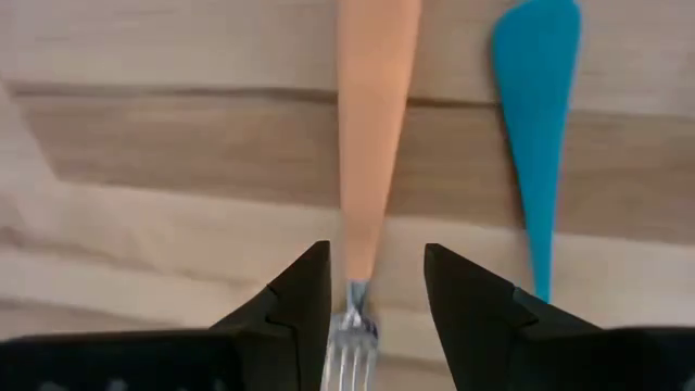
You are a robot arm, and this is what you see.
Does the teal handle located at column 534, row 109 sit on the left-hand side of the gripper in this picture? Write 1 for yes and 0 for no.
0
